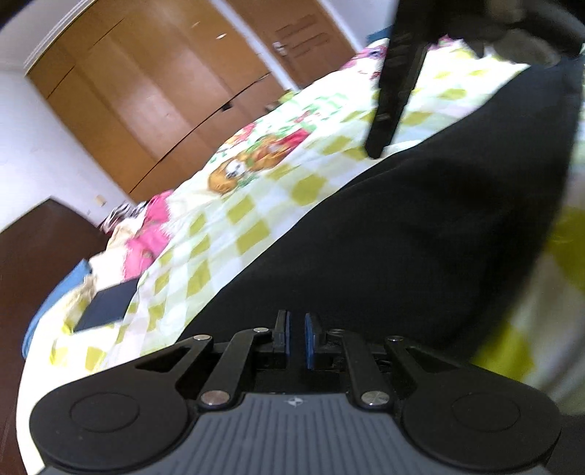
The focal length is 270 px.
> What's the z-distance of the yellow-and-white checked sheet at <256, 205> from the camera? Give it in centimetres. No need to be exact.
I'd say 47 centimetres.
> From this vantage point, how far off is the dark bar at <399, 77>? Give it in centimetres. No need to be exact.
13 centimetres, roughly.
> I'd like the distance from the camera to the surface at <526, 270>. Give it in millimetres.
Maybe 129 millimetres.
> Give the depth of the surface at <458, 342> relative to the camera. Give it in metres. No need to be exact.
Depth: 0.14 metres.
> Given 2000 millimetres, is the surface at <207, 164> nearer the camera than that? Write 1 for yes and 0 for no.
1
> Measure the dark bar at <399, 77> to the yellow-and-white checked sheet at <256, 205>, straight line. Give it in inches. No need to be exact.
It comes to 15 inches.
